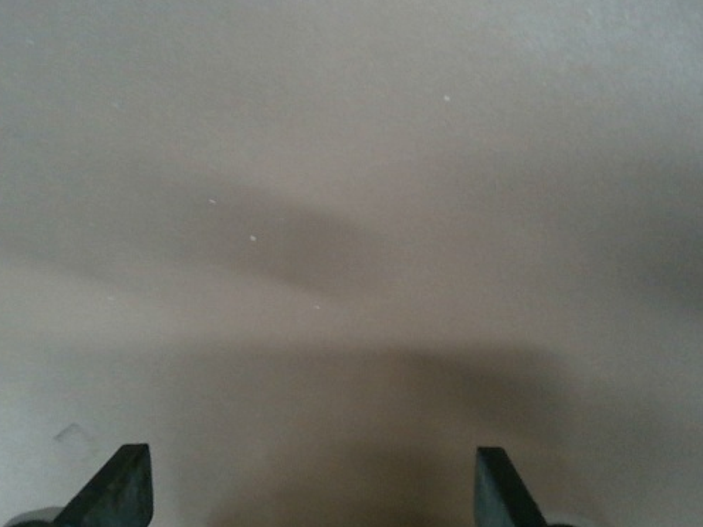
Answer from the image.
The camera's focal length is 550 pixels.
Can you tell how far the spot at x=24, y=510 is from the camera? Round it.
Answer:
35 centimeters.
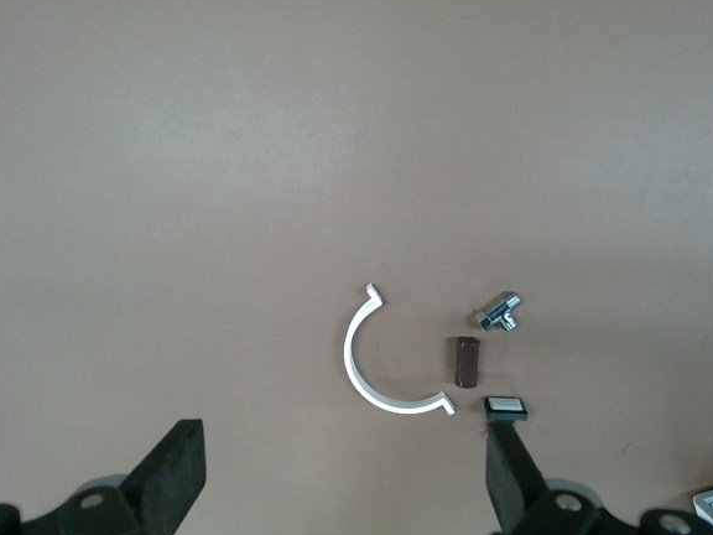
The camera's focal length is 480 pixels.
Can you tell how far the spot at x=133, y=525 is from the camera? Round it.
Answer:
10 centimeters.
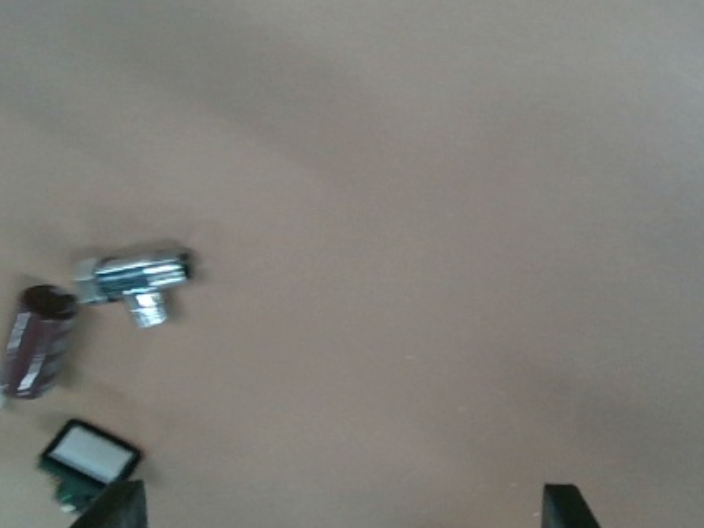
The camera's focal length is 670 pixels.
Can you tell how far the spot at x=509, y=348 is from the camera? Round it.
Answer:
35 centimeters.
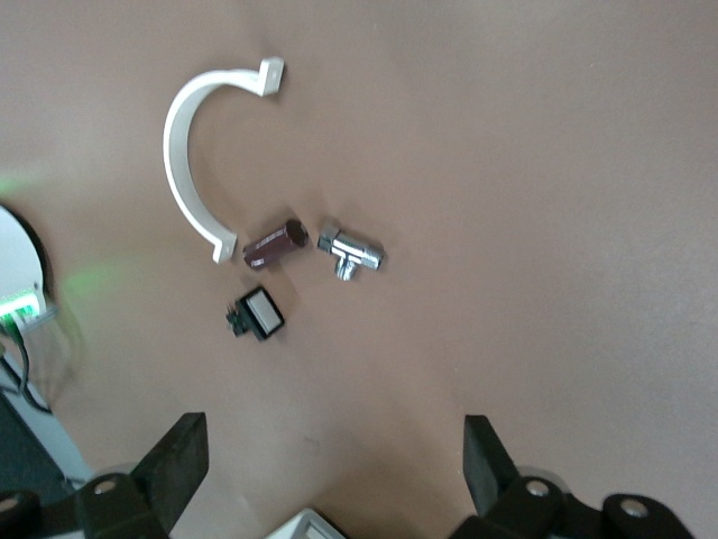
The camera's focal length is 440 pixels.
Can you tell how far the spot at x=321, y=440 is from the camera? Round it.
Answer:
52 centimeters.
